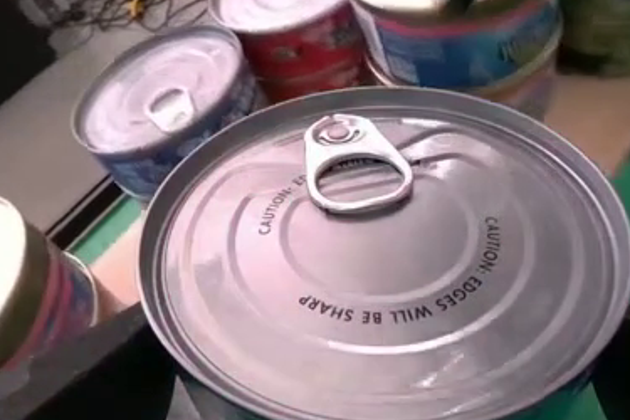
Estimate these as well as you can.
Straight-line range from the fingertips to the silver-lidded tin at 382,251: 1.1 inches.
